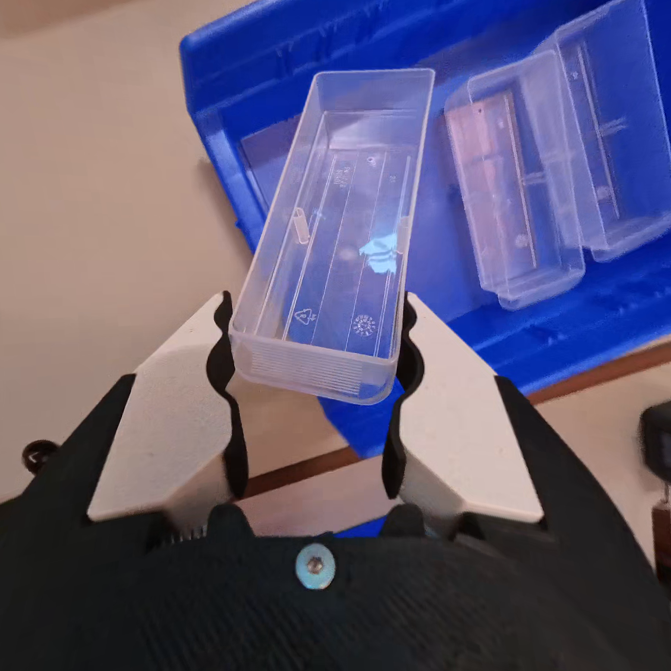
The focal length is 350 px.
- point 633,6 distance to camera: 0.22m
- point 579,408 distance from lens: 0.34m
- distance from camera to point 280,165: 0.24m
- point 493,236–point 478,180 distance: 0.04m
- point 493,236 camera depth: 0.27m
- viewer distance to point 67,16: 0.20m
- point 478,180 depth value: 0.26m
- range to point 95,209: 0.23m
